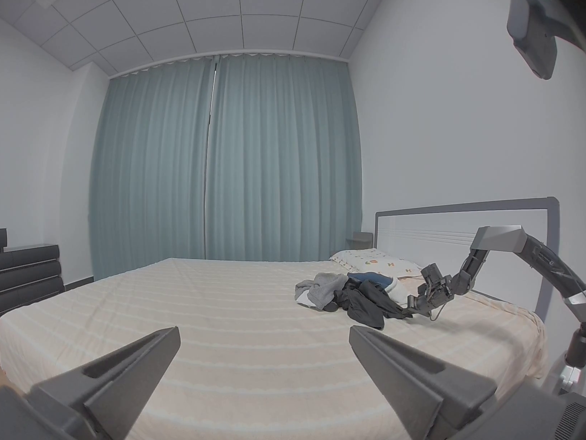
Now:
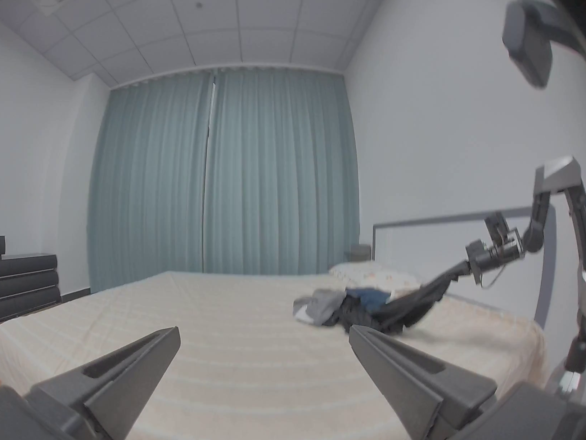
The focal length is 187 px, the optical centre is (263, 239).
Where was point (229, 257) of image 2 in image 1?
[231, 243]
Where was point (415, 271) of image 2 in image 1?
[417, 259]
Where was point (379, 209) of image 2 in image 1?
[382, 197]
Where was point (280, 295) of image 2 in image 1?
[282, 280]
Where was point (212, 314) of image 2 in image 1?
[215, 298]
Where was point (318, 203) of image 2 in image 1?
[320, 190]
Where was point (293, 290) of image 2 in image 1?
[295, 275]
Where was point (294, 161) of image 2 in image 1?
[297, 148]
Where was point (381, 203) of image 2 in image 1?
[383, 191]
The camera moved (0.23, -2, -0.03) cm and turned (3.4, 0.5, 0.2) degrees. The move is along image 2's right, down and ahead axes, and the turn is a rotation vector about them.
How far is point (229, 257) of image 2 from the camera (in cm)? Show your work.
Same point in image 1: (231, 243)
Lens distortion: small
With the camera's turn undone = (231, 243) rotated by (-3.4, -0.5, -0.2) degrees = (229, 254)
Parallax in y = 254 - 257 = -3 px, too small to triangulate
Estimated depth ≈ 189.9 cm
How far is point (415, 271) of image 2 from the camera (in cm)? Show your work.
Same point in image 1: (417, 259)
Lens distortion: too large to triangulate
Estimated depth ≈ 103.1 cm
